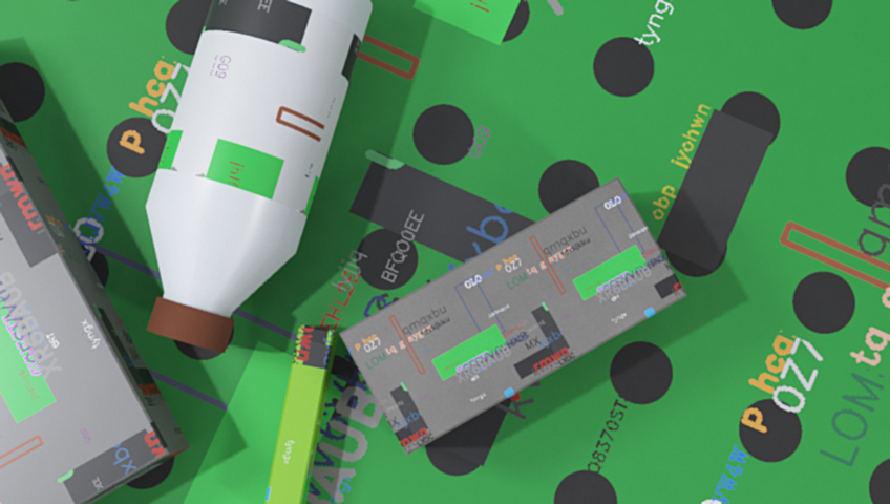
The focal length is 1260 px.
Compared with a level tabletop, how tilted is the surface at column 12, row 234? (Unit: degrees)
0

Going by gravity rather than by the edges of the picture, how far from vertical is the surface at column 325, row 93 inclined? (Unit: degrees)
31

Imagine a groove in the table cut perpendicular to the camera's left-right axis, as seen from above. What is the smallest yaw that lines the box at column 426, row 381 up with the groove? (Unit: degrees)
62

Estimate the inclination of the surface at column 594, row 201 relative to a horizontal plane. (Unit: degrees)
0

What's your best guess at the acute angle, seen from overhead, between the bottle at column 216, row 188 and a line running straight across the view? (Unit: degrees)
73

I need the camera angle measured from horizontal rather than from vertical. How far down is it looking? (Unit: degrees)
84

